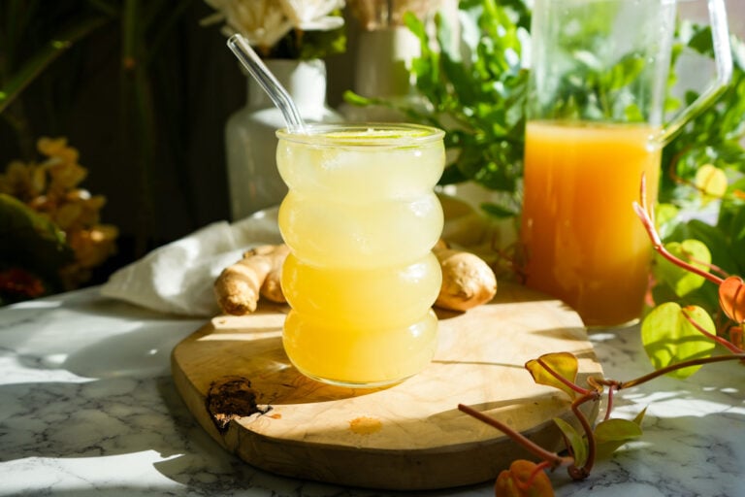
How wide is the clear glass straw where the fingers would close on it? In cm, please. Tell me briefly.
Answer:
roughly 0.8 cm
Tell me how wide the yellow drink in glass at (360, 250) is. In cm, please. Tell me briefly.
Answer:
Something like 6.6 cm.
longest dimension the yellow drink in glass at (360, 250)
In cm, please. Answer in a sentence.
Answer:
It's 12.2 cm long.
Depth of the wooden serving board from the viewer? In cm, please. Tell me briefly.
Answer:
Somewhere near 49.1 cm.
